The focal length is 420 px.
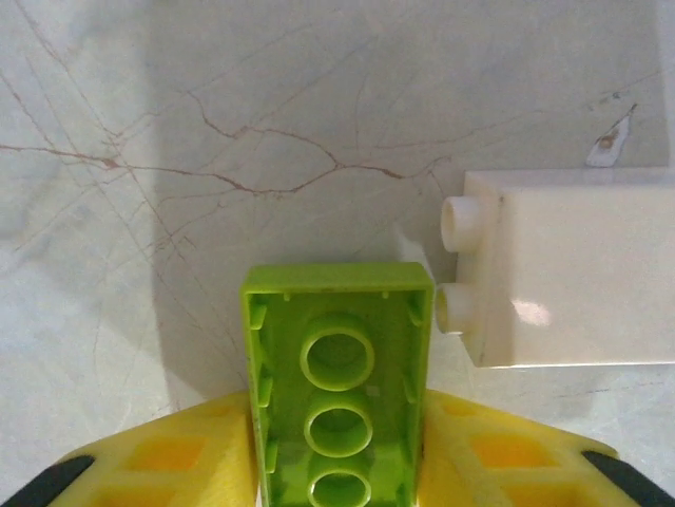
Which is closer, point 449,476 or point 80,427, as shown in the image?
point 449,476

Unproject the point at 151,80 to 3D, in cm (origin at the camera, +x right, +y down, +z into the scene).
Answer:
(-3.0, -2.9, 6.9)

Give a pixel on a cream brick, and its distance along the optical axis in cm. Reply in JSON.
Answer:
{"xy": [575, 275], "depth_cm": 6.5}

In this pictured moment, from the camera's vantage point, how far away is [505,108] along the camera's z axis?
7.1 cm

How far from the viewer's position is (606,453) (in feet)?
0.207

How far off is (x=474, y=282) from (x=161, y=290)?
59 mm

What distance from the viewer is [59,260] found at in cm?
7.9

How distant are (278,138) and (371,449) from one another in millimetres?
65

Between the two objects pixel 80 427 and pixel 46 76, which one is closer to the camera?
pixel 46 76

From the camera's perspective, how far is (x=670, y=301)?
0.067m

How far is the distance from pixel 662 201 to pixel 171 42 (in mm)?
80

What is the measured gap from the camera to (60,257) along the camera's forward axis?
0.079 meters

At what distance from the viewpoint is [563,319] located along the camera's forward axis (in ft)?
0.222

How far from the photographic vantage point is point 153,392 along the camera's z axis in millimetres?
90

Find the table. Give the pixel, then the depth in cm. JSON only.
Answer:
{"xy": [212, 127], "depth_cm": 7.1}

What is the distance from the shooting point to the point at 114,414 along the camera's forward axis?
92 millimetres

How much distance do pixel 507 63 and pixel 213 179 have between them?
0.054m

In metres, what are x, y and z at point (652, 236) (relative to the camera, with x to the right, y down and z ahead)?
(0.049, -0.003, 0.063)

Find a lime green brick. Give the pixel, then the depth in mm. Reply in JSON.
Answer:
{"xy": [338, 350], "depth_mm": 79}
